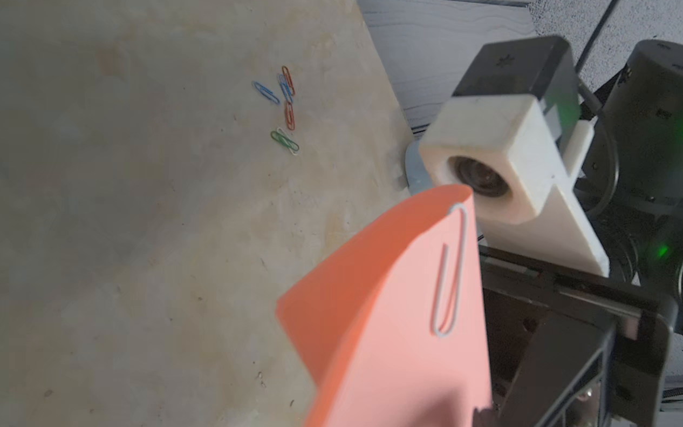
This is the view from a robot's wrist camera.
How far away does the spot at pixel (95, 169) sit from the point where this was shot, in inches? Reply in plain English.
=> It's 9.5 inches away.
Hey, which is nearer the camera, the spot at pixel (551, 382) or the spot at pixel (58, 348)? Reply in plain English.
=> The spot at pixel (551, 382) is closer to the camera.
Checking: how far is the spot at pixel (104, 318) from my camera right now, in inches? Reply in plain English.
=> About 9.0 inches.
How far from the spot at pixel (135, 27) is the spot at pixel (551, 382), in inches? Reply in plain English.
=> approx 12.3 inches
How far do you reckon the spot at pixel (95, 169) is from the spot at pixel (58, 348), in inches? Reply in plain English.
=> ~3.6 inches
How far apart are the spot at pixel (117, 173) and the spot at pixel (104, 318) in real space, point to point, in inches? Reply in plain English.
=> About 3.1 inches apart.
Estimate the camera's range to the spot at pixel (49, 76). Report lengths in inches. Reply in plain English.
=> It's about 9.3 inches away.
